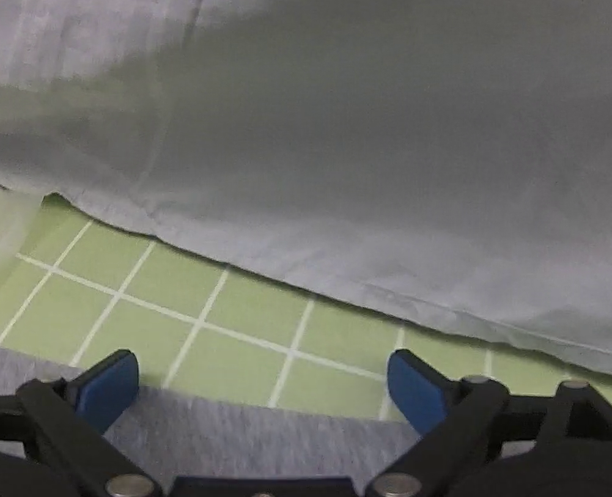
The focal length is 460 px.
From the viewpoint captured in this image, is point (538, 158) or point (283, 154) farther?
point (283, 154)

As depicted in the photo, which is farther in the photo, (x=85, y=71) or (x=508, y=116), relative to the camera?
(x=85, y=71)

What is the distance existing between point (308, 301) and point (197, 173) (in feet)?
0.235

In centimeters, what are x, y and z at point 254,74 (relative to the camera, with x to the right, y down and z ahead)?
(-1.7, -5.8, 14.3)

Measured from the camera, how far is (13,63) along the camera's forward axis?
0.543 ft

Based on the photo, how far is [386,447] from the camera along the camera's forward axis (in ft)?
0.428

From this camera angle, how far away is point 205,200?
0.195 m

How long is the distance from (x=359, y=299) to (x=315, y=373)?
0.113 feet

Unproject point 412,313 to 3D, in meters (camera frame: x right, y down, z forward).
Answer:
(0.042, 0.026, 0.175)

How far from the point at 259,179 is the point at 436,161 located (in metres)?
0.070

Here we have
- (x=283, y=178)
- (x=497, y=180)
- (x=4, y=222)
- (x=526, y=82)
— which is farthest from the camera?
(x=4, y=222)

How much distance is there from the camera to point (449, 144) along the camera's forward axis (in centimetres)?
14.1

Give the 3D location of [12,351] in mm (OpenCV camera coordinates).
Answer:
(-108, 39, 140)

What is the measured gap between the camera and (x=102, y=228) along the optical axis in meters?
0.206

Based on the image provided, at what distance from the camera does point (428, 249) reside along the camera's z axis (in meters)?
0.171

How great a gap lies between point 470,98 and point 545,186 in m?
0.041

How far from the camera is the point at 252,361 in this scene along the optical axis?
16.6 centimetres

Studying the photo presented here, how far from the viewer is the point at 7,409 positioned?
0.238 ft

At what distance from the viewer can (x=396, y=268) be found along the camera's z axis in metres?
0.178

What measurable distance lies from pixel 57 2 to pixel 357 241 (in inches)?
6.15

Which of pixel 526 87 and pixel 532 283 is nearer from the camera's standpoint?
pixel 526 87

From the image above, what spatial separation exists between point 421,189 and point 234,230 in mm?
82

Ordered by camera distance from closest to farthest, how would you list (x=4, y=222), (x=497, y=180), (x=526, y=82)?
(x=526, y=82) < (x=497, y=180) < (x=4, y=222)
